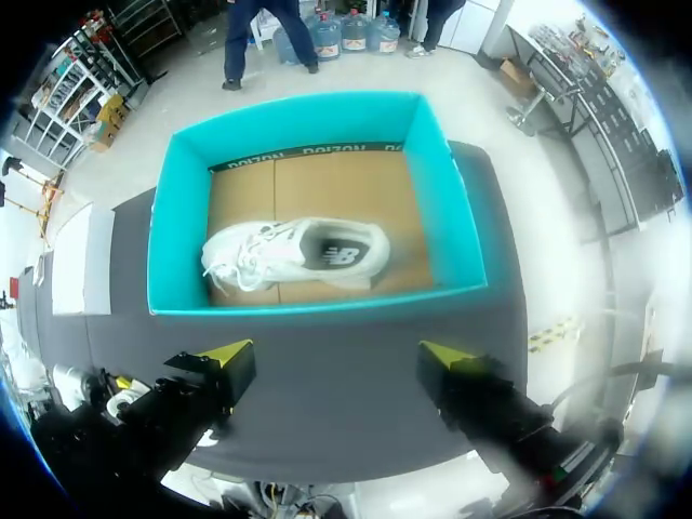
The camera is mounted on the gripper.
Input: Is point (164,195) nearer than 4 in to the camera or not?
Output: No.
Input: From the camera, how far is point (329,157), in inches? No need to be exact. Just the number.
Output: 16
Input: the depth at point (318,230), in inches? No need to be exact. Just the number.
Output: 11
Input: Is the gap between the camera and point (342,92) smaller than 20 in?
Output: Yes.
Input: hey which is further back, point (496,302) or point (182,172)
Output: point (496,302)
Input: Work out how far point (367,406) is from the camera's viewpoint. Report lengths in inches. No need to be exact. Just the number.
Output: 13
